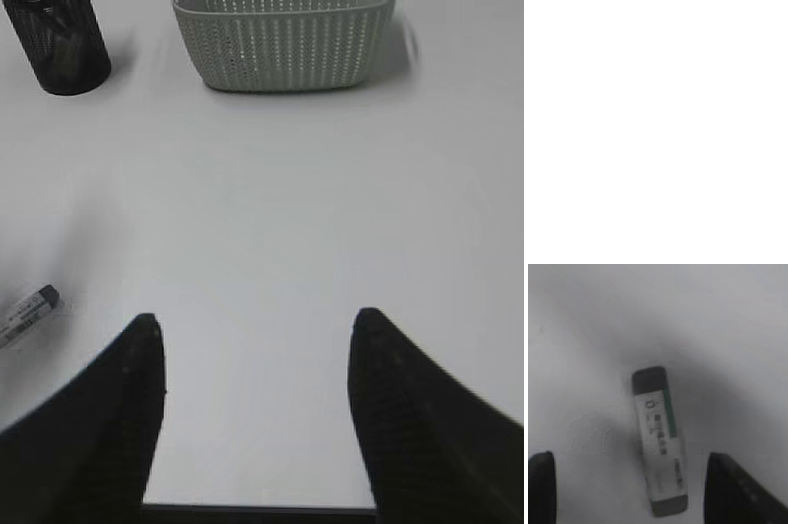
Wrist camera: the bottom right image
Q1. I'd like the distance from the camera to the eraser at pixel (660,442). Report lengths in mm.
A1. 177 millimetres

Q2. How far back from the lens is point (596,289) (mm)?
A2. 182 millimetres

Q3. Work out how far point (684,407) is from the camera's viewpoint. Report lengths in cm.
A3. 18.9 centimetres

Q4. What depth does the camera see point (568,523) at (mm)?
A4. 179 millimetres

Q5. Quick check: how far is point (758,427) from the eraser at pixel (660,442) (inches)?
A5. 1.9 inches

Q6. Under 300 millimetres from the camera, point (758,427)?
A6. Yes

